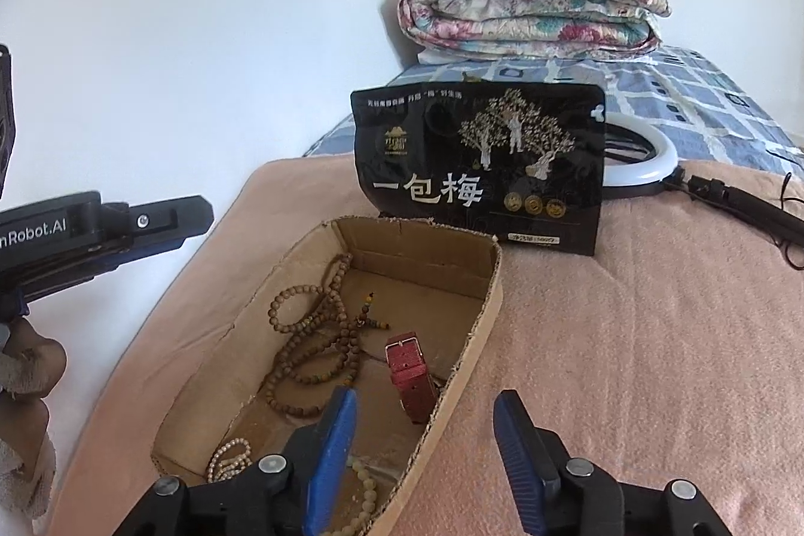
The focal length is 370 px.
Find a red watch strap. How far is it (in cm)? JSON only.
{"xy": [412, 376], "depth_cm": 20.3}
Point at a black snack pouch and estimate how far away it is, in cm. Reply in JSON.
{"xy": [483, 170], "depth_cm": 30.7}
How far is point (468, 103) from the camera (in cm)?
27.6
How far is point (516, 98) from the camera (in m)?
0.25
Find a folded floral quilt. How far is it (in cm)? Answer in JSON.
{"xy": [531, 6], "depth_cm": 71.0}
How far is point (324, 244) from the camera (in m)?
0.33
